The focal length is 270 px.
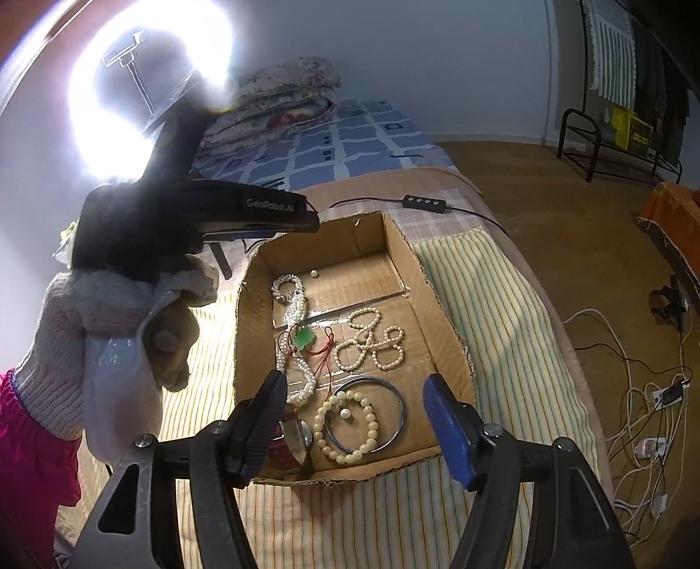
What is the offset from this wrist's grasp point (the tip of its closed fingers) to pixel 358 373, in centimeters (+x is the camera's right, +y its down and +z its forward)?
(0.5, 3.0, 12.1)

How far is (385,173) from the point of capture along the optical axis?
49.9cm

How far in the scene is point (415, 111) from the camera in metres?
1.292

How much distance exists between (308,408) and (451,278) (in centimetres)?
20.9

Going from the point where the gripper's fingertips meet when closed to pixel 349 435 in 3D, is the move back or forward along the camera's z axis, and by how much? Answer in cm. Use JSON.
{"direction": "forward", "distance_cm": 8.4}

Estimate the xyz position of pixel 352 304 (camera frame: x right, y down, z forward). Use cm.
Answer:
(0.1, 0.2, 29.8)

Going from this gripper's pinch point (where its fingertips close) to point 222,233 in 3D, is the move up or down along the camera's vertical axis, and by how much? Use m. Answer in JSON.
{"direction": "up", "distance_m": 0.075}

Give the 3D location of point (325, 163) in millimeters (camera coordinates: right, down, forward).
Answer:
(-67, -361, 630)

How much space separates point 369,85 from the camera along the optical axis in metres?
1.149

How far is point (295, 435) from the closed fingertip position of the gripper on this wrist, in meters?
0.107

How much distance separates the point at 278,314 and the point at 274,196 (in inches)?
7.89

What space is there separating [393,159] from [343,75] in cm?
105.7

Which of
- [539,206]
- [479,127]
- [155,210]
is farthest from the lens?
[479,127]

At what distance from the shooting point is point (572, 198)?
0.911 metres

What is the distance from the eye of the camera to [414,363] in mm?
242

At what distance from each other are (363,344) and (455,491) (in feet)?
0.549

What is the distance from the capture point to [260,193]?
0.121 m

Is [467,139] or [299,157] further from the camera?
[467,139]

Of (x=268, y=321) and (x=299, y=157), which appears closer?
(x=268, y=321)

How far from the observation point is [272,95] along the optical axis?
768 mm

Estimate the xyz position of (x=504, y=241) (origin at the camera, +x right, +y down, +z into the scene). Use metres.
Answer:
(0.225, -0.091, 0.344)

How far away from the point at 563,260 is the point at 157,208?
1027 mm

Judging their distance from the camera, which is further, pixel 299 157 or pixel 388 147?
pixel 299 157

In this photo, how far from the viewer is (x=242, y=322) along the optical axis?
24.8 centimetres

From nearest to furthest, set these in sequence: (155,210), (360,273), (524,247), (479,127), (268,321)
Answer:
(155,210) < (268,321) < (360,273) < (524,247) < (479,127)

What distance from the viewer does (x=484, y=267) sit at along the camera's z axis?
0.970 feet

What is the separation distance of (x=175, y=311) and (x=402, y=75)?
1.670 metres
